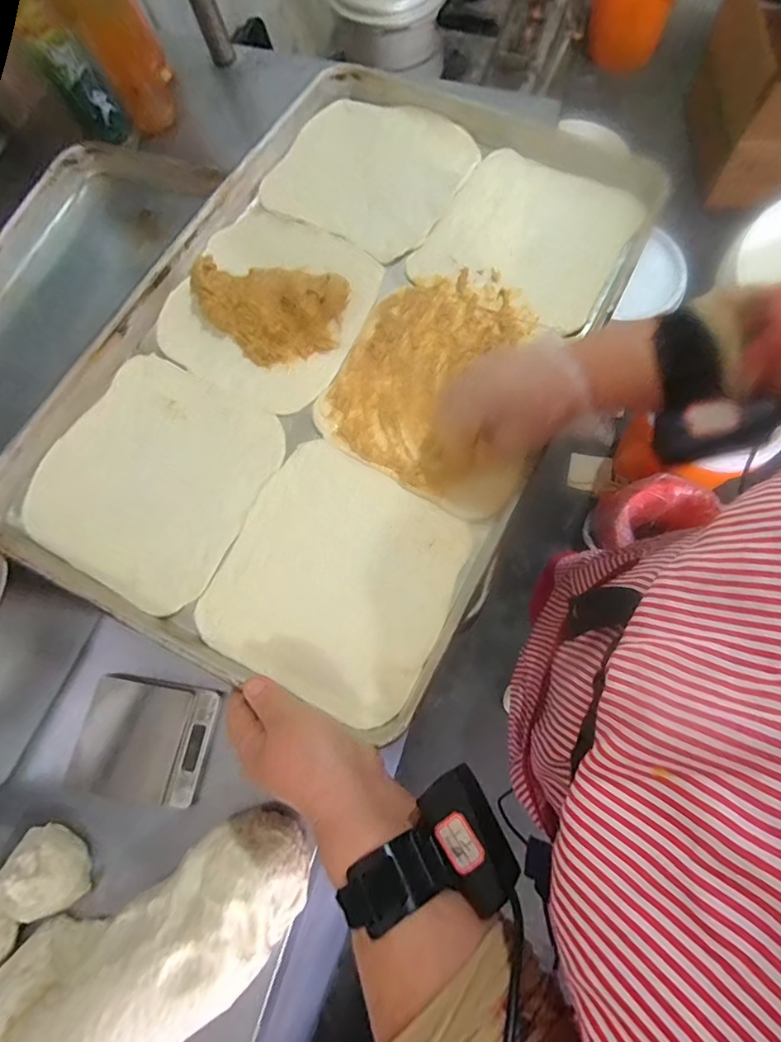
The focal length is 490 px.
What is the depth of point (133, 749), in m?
0.463
